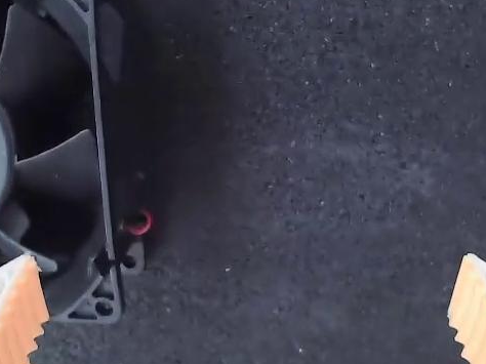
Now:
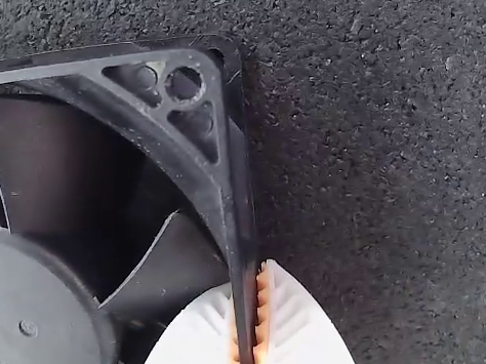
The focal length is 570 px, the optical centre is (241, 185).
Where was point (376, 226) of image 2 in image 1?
[215, 82]
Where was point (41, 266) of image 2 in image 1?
out of view
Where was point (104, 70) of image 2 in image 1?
out of view
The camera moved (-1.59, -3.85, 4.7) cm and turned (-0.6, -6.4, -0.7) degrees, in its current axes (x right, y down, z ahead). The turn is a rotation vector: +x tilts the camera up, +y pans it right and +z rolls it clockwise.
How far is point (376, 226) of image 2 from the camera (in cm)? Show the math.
In image 1: (215, 82)
Lens distortion: small
With the camera's turn undone = (215, 82) rotated by (0.6, 6.4, 0.7) degrees = (280, 76)
Shift in y = 76 - 226 = -150 px
Pixels from centre = 76 - 185 = -109 px
Depth = (focal length × move down - pixels from centre × move ahead) / shift = (570 × (-3.85) - (-109) × 4.7) / (-150) = (-2194.5 - (-512.3)) / (-150) = -1682.2 / (-150) = 11.2 cm
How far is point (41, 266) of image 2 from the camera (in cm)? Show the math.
In image 1: out of view, so can't triangulate
Estimated depth ≈ 8.7 cm
